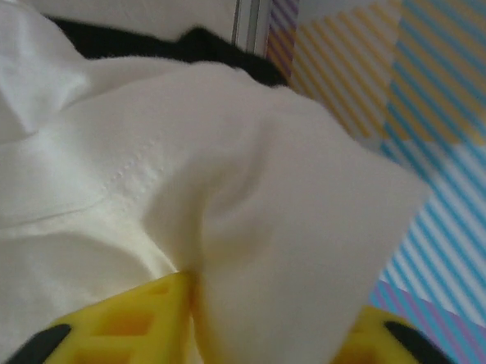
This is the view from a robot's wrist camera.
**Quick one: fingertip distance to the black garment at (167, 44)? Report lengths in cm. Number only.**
13.9

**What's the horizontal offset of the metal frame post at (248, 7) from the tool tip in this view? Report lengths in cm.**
right 1.8

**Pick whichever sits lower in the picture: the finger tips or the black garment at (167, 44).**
the finger tips

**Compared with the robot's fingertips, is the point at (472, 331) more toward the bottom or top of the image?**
bottom

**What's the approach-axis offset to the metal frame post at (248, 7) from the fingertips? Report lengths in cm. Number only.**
18.2

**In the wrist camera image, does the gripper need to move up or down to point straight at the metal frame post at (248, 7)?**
up

